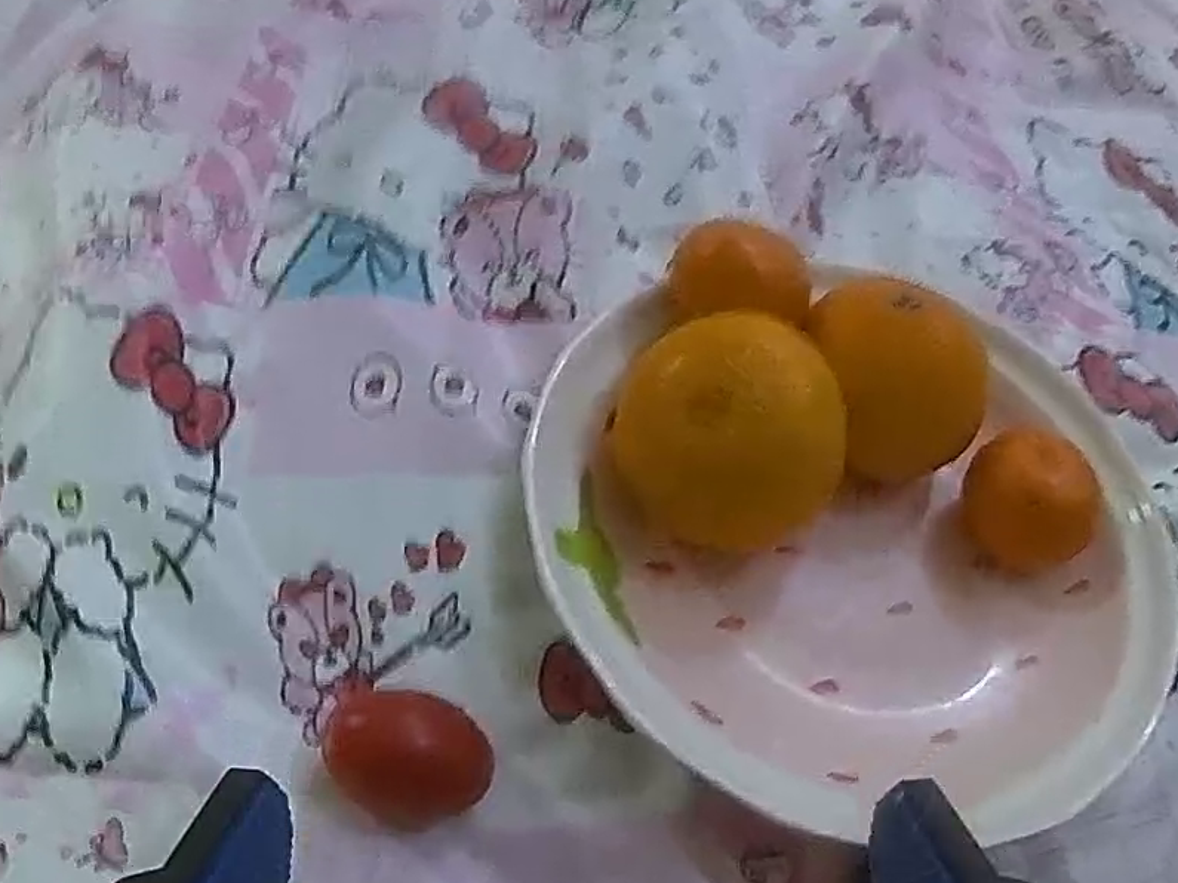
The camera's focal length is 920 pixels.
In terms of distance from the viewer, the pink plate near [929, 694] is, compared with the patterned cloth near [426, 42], closer.
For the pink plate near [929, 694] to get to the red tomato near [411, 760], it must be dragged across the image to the left.
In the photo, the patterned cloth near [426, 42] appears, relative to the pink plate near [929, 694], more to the left.
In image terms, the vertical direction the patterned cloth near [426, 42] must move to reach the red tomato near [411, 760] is down.
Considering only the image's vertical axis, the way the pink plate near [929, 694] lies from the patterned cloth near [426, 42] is down.
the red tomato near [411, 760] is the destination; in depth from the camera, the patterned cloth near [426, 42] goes closer
